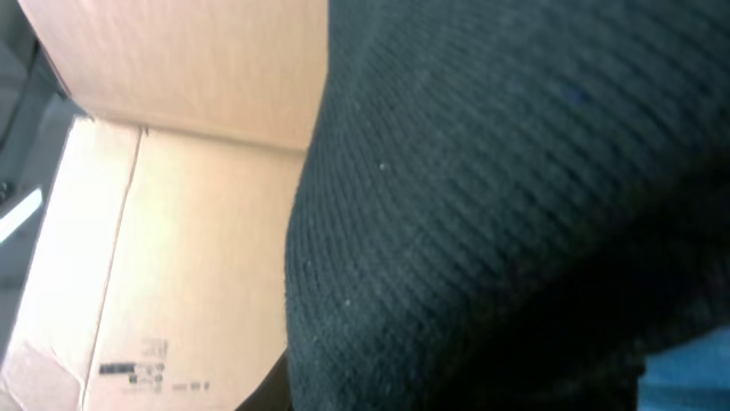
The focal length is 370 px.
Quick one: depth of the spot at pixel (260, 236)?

97.7 centimetres.

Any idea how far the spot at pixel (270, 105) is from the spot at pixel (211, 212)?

32.7 centimetres.

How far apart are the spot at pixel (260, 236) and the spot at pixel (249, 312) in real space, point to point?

19.2 centimetres.

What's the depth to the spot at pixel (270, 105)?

81.3 centimetres.

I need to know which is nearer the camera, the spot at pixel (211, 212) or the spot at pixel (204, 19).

The spot at pixel (204, 19).

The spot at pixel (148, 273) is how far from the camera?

85.7 centimetres.

